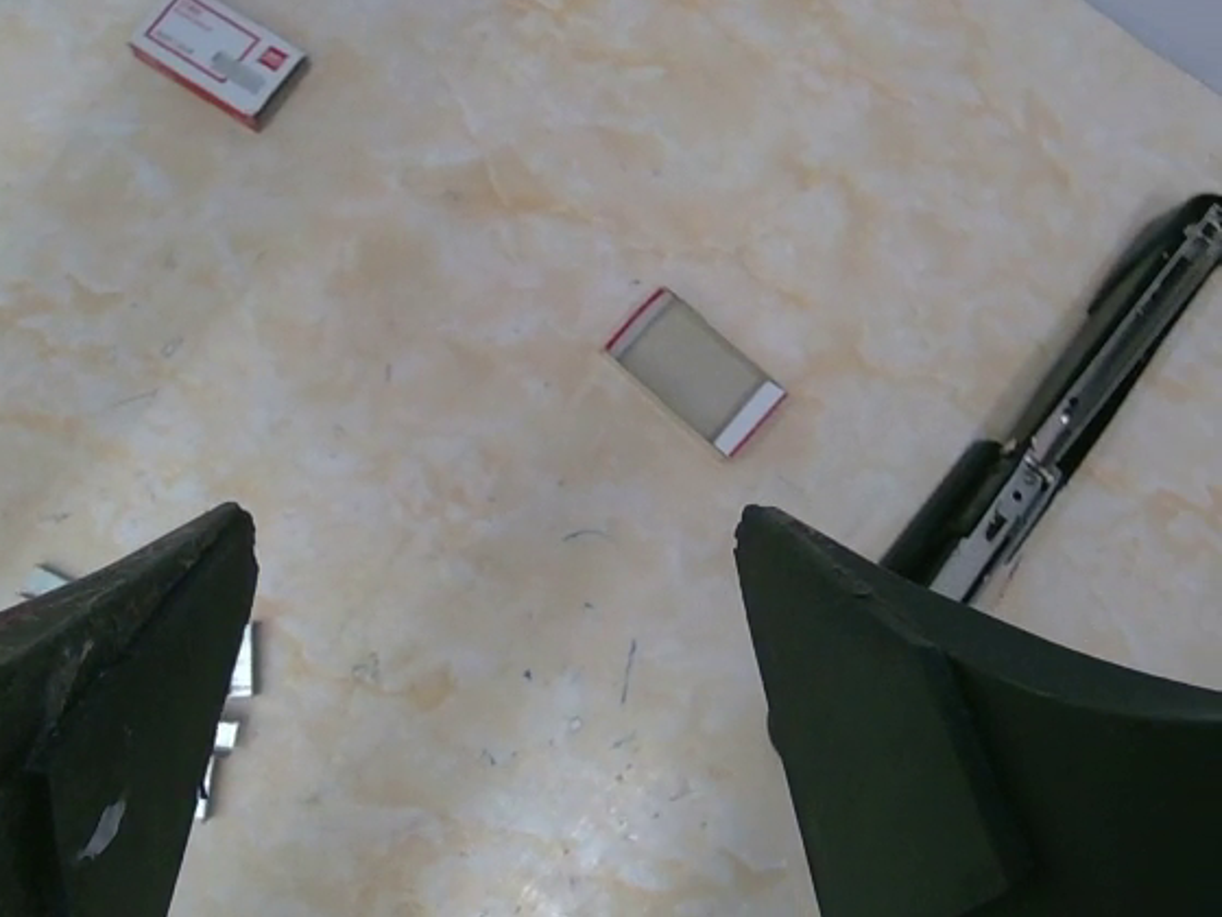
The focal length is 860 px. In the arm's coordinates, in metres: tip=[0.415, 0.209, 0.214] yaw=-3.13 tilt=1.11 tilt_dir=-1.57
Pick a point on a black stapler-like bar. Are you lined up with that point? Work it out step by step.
Black stapler-like bar: pixel (1059, 420)
Going straight down, the gripper lands at: (492, 570)
Error right in the image ≈ 0.220 m
Error up in the image ≈ 0.057 m
Image right, in the arm's axes = (cos(yaw), sin(yaw)) = (cos(-3.13), sin(-3.13)) = (-1.000, -0.012)
Image up, in the arm's axes = (-sin(yaw), cos(yaw)) = (0.012, -1.000)
Move = error right · image right + error up · image up = 0.220 · (-1.000, -0.012) + 0.057 · (0.012, -1.000) = (-0.219, -0.060) m
Target = tip + move = (0.415, 0.209) + (-0.219, -0.060) = (0.196, 0.149) m
Distance to move = √((-0.219)² + (-0.060)²) = 0.227 m
Lined up (within 0.02 m)? 0.227 ≥ 0.02, so no
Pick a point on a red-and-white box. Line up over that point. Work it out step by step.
Red-and-white box: pixel (219, 53)
Going straight down, the gripper lands at: (492, 570)
Error right in the image ≈ -0.121 m
Error up in the image ≈ 0.216 m
Image right, in the arm's axes = (cos(yaw), sin(yaw)) = (cos(-3.13), sin(-3.13)) = (-1.000, -0.012)
Image up, in the arm's axes = (-sin(yaw), cos(yaw)) = (0.012, -1.000)
Move = error right · image right + error up · image up = -0.121 · (-1.000, -0.012) + 0.216 · (0.012, -1.000) = (0.124, -0.215) m
Target = tip + move = (0.415, 0.209) + (0.124, -0.215) = (0.539, -0.006) m
Distance to move = √(0.124² + (-0.215)²) = 0.248 m
Lined up to begin with (within 0.02 m)? 0.248 ≥ 0.02, so no
